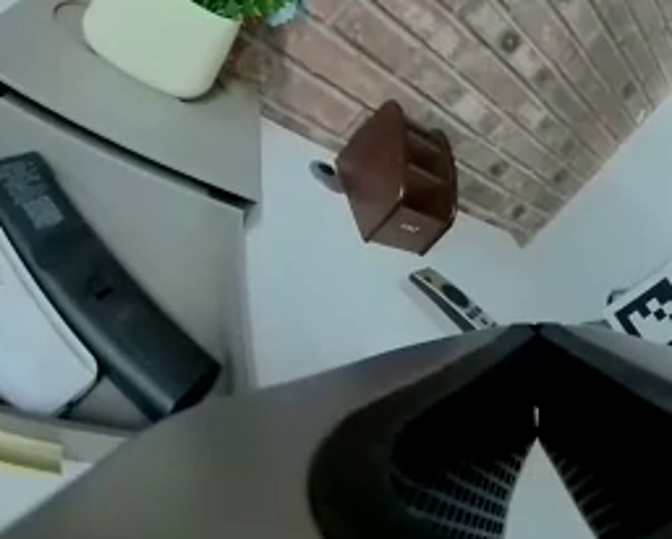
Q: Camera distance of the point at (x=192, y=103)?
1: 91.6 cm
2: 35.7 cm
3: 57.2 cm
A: 2: 35.7 cm
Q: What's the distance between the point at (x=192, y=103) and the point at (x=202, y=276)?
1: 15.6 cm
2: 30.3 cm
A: 1: 15.6 cm
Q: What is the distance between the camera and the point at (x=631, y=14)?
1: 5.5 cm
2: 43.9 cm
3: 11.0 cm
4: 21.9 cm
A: 2: 43.9 cm
